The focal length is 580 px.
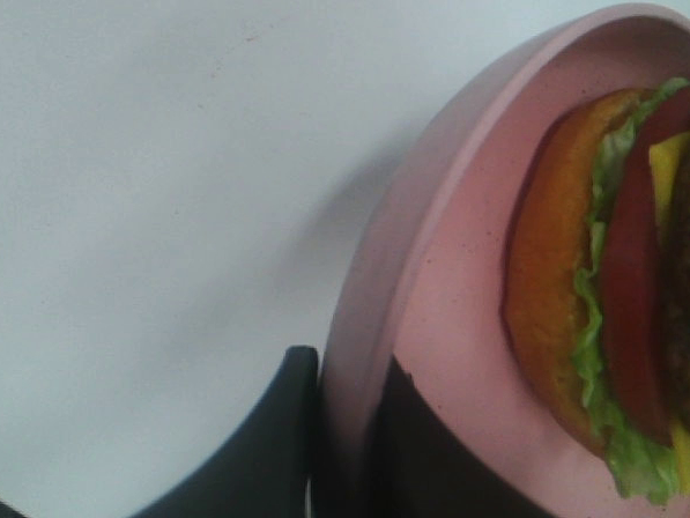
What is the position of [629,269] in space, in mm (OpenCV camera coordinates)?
(61, 2, 126)

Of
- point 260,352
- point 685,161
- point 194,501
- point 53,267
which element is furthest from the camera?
point 260,352

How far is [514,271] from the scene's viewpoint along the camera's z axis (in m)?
0.148

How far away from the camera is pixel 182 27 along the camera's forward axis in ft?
0.696

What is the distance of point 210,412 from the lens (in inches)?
9.12

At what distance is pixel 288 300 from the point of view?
244 mm

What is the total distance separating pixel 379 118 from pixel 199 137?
0.082m

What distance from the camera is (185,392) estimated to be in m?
0.226

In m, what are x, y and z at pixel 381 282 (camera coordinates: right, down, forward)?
(0.006, 0.004, 0.089)

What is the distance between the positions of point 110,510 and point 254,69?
175 mm

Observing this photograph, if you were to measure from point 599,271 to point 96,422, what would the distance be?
17.6 cm

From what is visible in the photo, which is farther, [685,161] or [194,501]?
[685,161]

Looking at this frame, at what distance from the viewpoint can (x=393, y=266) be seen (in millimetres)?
88

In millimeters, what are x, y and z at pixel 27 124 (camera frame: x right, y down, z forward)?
(-106, -45, 191)

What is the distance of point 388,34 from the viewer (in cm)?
25.5

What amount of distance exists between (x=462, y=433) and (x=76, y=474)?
5.67 inches

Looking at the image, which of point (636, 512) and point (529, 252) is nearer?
point (529, 252)

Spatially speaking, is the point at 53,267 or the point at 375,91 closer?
the point at 53,267

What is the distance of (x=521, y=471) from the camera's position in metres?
0.159

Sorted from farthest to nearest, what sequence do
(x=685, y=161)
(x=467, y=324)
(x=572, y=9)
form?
(x=572, y=9) → (x=467, y=324) → (x=685, y=161)

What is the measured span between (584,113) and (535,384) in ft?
0.227

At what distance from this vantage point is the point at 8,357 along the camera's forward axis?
196 mm

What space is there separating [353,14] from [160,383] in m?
0.170
